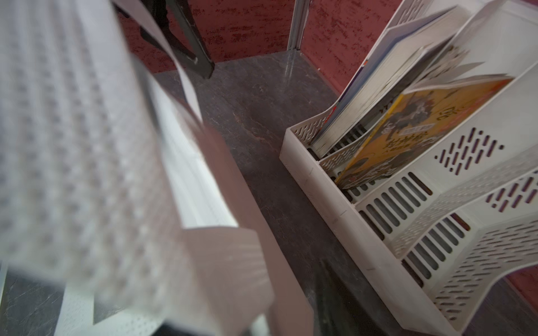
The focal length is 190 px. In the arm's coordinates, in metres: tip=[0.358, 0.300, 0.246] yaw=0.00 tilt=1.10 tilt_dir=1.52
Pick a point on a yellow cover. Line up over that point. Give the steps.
Yellow cover: pixel (408, 131)
Where the gripper would land: (250, 298)
Error right in the picture ~ 0.191 m
Error up in the picture ~ 0.166 m
Picture right, in the arm's axes = (cos(yaw), sin(yaw)) = (cos(0.00), sin(0.00)) = (1.000, 0.000)
Picture up, in the arm's axes = (-sin(yaw), cos(yaw)) = (0.000, 1.000)
Move = error right * picture right + error up * picture up = 0.191 * (1.000, 0.000) + 0.166 * (0.000, 1.000) = (0.191, 0.166) m
Goal = tip + move = (0.358, 0.300) + (0.191, 0.166) = (0.549, 0.466) m
Length of the move = sqrt(0.191**2 + 0.166**2) = 0.253 m
Lined up to begin with (within 0.02 m)? 0.253 >= 0.02, so no
